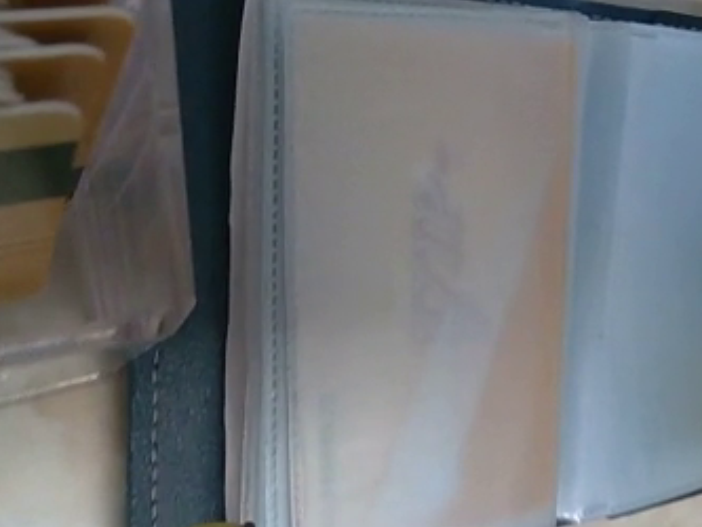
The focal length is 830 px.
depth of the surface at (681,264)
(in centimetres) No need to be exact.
About 17 centimetres.
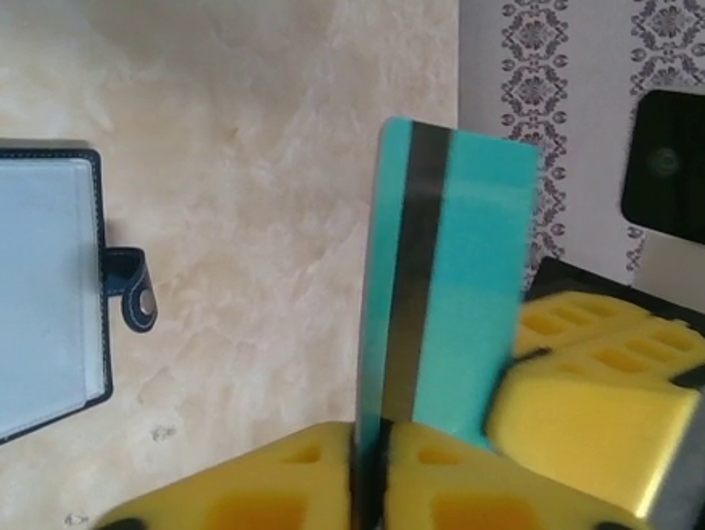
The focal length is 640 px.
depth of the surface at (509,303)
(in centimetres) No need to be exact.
About 12 centimetres.
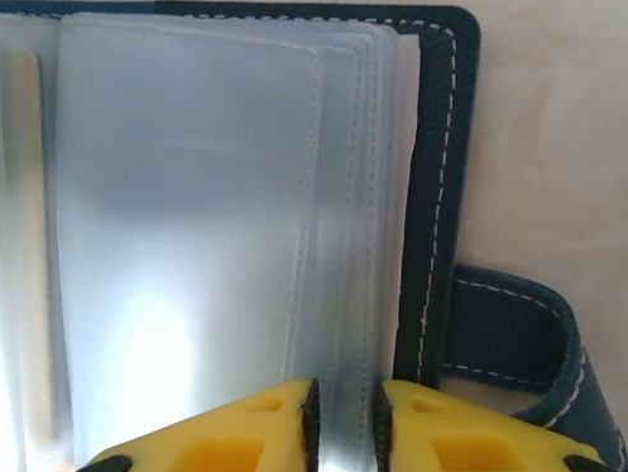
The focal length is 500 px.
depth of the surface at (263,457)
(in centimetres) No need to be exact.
About 7 centimetres.
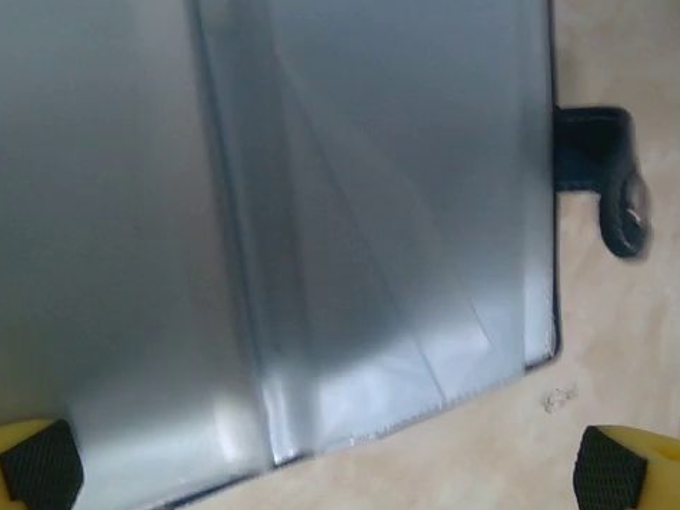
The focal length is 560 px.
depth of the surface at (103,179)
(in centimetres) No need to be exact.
About 8 centimetres.
